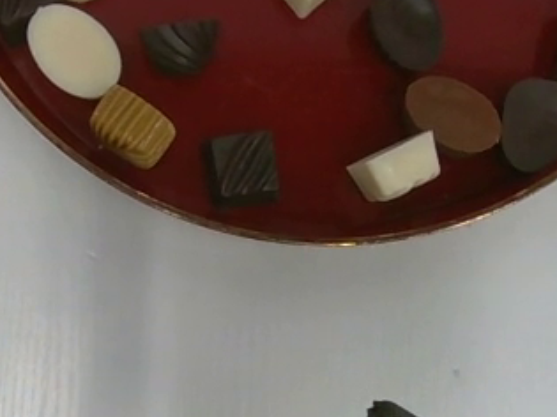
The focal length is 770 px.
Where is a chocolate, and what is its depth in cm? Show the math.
Location: (404, 11)
Endpoints: (373, 35), (438, 11)
Apparent size = √((438 − 373)² + (35 − 11)²) = 69 px
Actual size ≈ 2.5 cm
Distance = focal length × actual size / apparent size = 770 × 2.5 / 69 = 27.9 cm
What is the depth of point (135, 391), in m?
0.293
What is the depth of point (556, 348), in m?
0.296
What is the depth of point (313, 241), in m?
0.269
